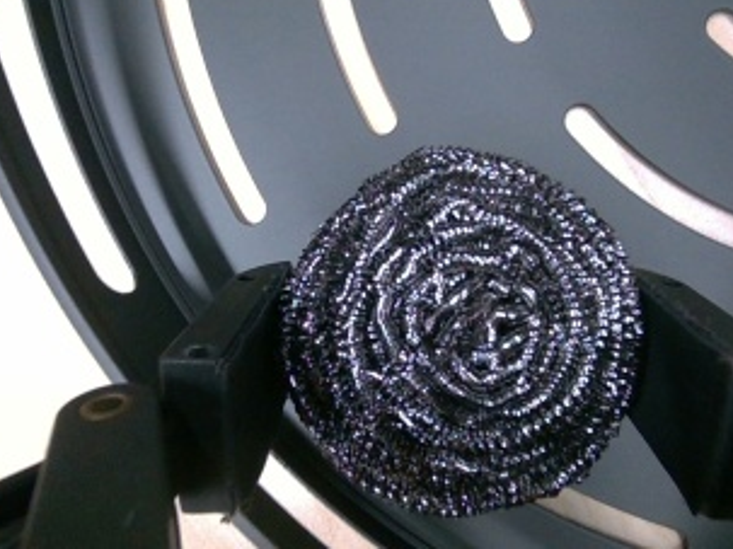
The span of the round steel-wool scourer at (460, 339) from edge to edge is 5 cm.
